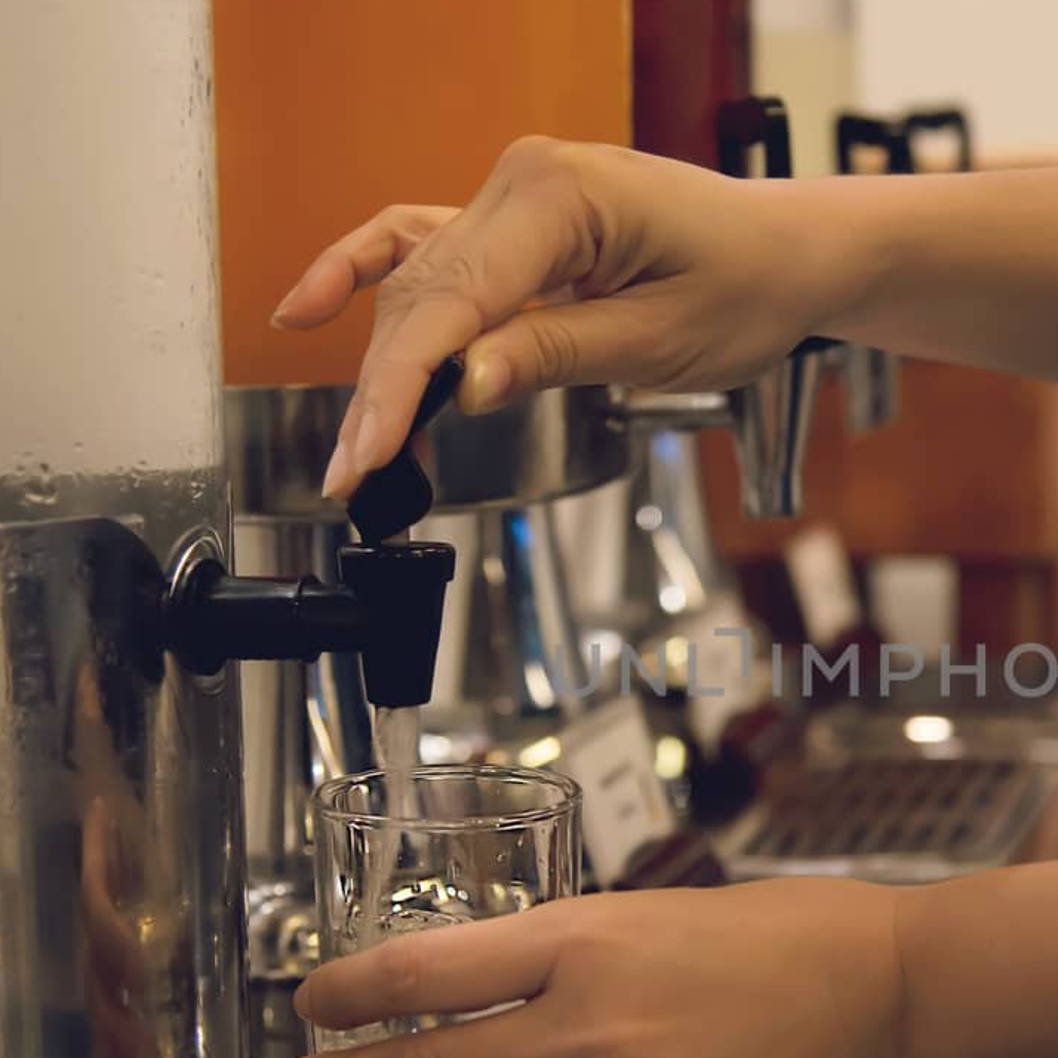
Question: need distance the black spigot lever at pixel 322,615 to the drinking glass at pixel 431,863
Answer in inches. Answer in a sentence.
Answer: The straight-line distance between the black spigot lever at pixel 322,615 and the drinking glass at pixel 431,863 is 3.7 in.

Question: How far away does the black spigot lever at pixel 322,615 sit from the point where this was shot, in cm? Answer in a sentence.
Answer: The black spigot lever at pixel 322,615 is at a depth of 100.3 cm.

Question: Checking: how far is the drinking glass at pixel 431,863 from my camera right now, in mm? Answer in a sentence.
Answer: The drinking glass at pixel 431,863 appears at a camera distance of 1061 mm.

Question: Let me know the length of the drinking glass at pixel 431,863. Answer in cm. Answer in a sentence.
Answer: The span of the drinking glass at pixel 431,863 along its longest direction is 10.7 cm.

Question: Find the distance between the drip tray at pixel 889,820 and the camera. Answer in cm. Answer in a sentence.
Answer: The drip tray at pixel 889,820 appears at a camera distance of 168.9 cm.

